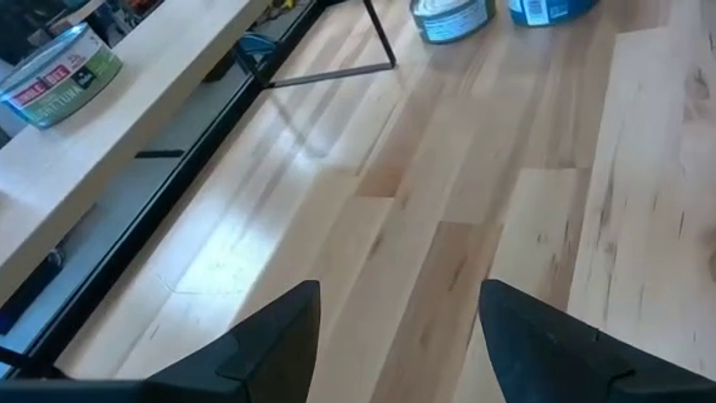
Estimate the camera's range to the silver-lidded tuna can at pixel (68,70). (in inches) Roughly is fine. 11
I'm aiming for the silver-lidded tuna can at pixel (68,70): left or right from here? left
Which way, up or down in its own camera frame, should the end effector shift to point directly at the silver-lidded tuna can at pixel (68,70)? up
